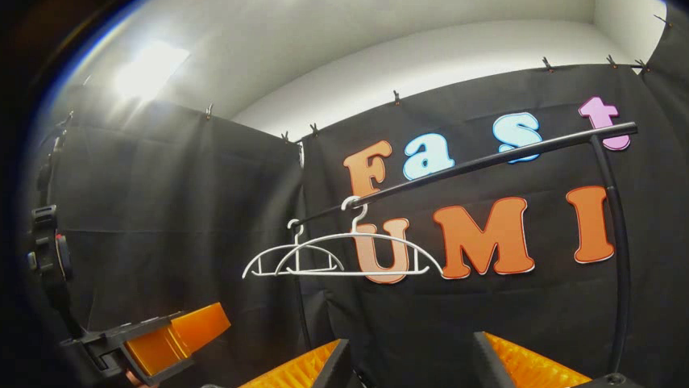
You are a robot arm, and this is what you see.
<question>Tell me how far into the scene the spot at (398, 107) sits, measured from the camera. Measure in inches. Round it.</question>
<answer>Its depth is about 47 inches.</answer>
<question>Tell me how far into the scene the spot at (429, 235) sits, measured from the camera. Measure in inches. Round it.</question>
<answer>Its depth is about 37 inches.</answer>
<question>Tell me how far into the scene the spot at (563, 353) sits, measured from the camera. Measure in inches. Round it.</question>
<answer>Its depth is about 19 inches.</answer>
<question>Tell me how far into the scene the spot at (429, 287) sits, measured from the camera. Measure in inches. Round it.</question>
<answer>Its depth is about 35 inches.</answer>
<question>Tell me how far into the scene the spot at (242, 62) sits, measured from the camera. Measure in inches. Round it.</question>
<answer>Its depth is about 87 inches.</answer>
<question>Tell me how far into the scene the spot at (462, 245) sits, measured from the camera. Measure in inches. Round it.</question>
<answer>Its depth is about 33 inches.</answer>
